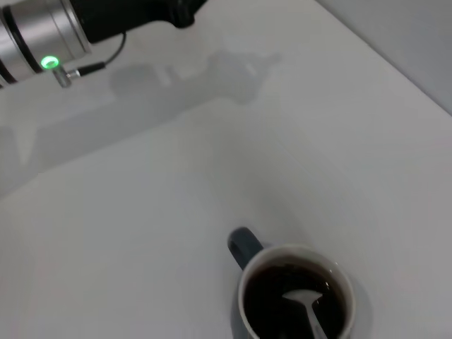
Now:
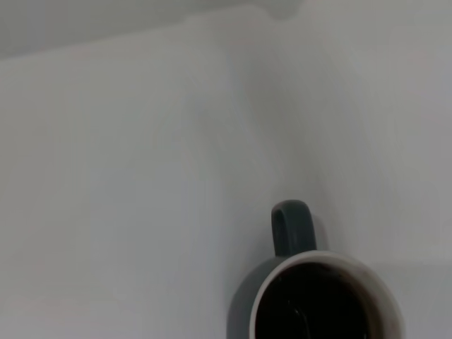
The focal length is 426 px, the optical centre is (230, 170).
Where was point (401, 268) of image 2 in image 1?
[378, 254]
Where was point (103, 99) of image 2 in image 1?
[125, 176]
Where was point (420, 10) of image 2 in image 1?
[349, 66]
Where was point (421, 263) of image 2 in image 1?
[393, 247]
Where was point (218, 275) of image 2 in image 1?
[237, 286]
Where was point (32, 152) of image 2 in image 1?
[79, 224]
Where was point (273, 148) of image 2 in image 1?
[260, 185]
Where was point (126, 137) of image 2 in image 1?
[147, 199]
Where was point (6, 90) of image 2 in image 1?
[52, 184]
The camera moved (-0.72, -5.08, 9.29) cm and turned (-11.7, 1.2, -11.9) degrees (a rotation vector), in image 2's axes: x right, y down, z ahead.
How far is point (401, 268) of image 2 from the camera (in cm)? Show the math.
In image 1: (378, 254)
Lens distortion: small
Without the rotation = (378, 254) rotated by (11.7, -1.2, 11.9) degrees = (354, 193)
Shift in y = 193 - 268 = -75 px
Pixels from centre = 193 - 170 = 23 px
Depth = (focal length * move down - pixels from centre * move ahead) / shift = (426 * (-5.08) - 23 * 9.29) / (-75) = (-2164.08 - 213.67) / (-75) = -2377.75 / (-75) = 31.7 cm
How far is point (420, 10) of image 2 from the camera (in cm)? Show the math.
In image 1: (349, 66)
Lens distortion: small
Without the rotation = (349, 66) rotated by (11.7, -1.2, 11.9) degrees = (377, -2)
Shift in x = 377 - 420 = -43 px
Pixels from centre = 377 - 230 = 147 px
Depth = (focal length * move right - pixels from centre * move ahead) / shift = (426 * (-0.72) - 147 * 9.29) / (-43) = (-306.72 - 1365.63) / (-43) = -1672.35 / (-43) = 38.9 cm
